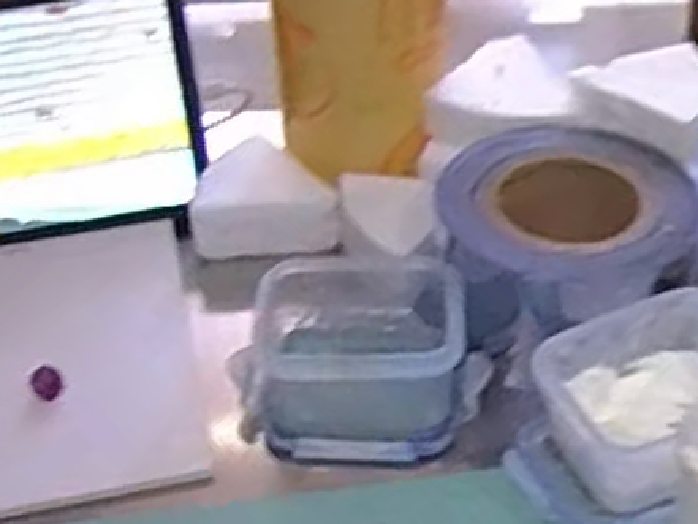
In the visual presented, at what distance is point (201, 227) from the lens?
2.312ft

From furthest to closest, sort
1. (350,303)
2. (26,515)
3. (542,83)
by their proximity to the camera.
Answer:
1. (542,83)
2. (350,303)
3. (26,515)

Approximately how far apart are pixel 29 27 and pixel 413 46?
23.4 centimetres

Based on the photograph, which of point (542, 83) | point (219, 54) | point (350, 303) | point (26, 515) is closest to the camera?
point (26, 515)

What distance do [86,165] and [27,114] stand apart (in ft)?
0.152

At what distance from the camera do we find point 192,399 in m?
0.630

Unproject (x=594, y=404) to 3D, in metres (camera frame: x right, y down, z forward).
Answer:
(0.116, 0.067, 0.568)

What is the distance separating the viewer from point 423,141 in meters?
0.703

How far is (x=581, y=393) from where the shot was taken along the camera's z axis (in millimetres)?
570

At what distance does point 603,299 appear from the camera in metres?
0.596

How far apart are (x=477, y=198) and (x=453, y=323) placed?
0.073 m

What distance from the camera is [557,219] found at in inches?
25.05

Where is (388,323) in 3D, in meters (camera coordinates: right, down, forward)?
(0.021, 0.033, 0.634)

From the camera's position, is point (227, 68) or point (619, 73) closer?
point (619, 73)

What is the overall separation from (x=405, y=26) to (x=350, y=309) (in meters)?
0.159

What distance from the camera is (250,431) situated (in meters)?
0.625

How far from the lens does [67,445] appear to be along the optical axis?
0.605m

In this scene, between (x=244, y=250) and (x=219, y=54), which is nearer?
(x=244, y=250)

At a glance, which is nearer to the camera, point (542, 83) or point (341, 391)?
point (341, 391)

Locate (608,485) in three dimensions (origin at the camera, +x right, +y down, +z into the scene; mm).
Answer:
(114, 98, 529)

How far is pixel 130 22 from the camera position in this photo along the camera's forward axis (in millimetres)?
724

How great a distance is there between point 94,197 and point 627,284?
1.087 ft

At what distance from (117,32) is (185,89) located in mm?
56
